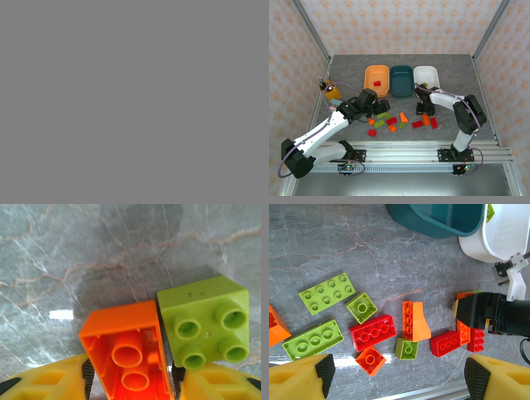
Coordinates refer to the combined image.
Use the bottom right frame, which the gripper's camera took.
the green plate at column 327, row 293 measured width:
3.1 cm
est. length of the green plate at column 327, row 293:
6.3 cm
Euclidean the white tub at column 505, row 237–the red brick at column 373, row 332:
38.8 cm
